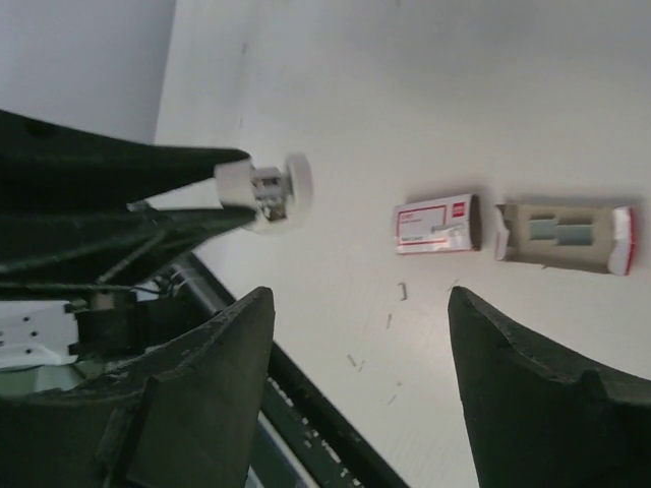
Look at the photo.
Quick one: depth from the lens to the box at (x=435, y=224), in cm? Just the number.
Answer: 30.7
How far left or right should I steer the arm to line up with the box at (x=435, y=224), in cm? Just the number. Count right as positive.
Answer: 5.1
